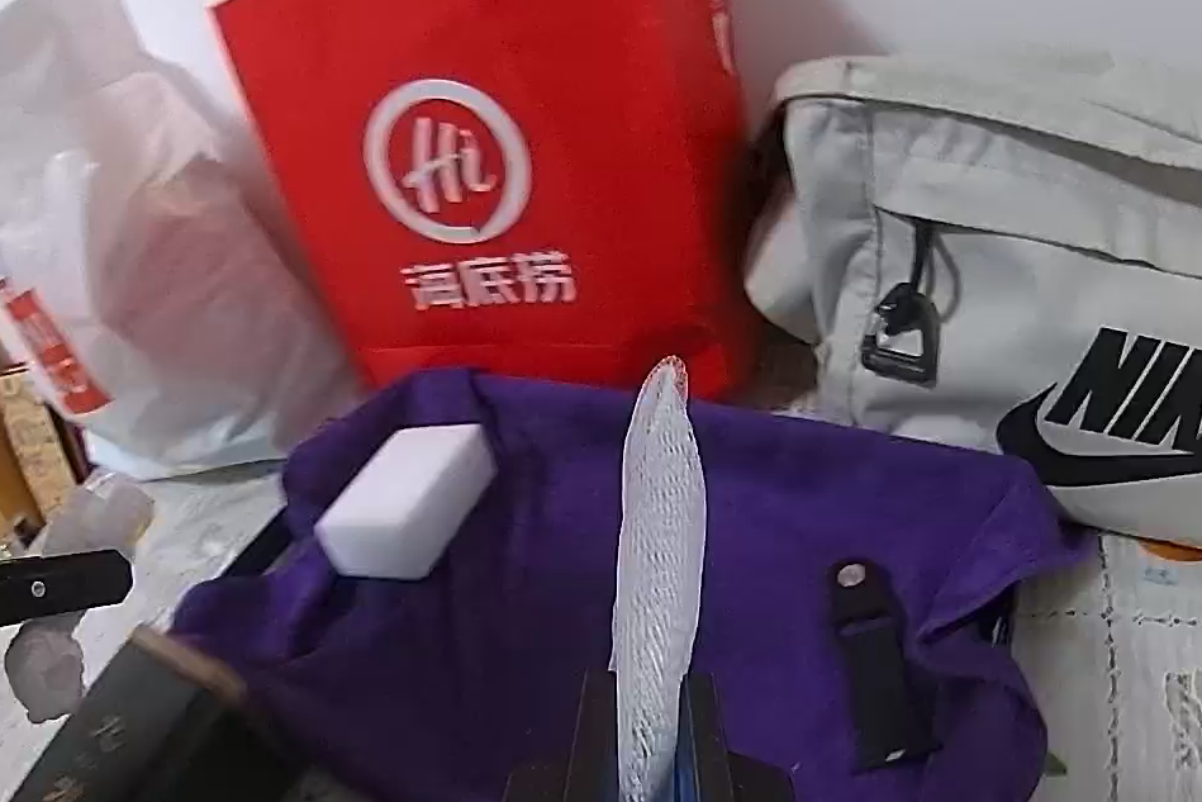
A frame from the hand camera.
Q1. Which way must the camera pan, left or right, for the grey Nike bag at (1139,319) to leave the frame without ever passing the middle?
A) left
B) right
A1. A

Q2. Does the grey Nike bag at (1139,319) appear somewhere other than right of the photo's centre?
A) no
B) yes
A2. A

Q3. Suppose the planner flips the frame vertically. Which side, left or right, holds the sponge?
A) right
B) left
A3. B

